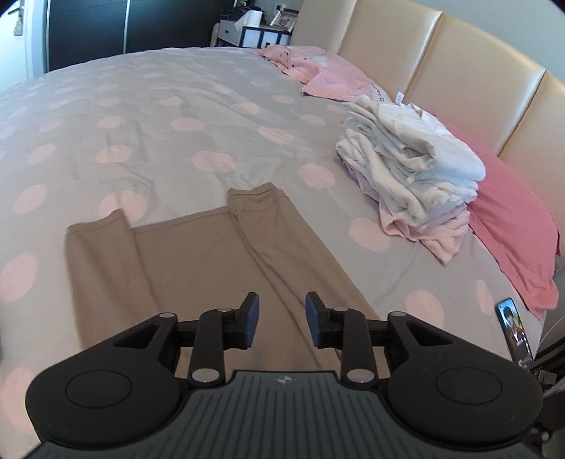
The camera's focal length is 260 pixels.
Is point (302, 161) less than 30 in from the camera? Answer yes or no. yes
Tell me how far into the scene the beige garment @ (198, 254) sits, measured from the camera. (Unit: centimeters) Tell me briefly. Looking through the camera, the beige garment @ (198, 254) is about 29.7 cm away.
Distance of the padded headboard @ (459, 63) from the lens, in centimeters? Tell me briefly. The depth of the padded headboard @ (459, 63) is 66.4 cm.
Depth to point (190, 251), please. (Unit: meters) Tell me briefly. Point (190, 251) sits 0.298 m from the camera.
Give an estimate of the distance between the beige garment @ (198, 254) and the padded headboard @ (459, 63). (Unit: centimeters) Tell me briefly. The 3D distance between the beige garment @ (198, 254) and the padded headboard @ (459, 63) comes to 107.5 cm.
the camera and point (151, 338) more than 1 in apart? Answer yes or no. yes
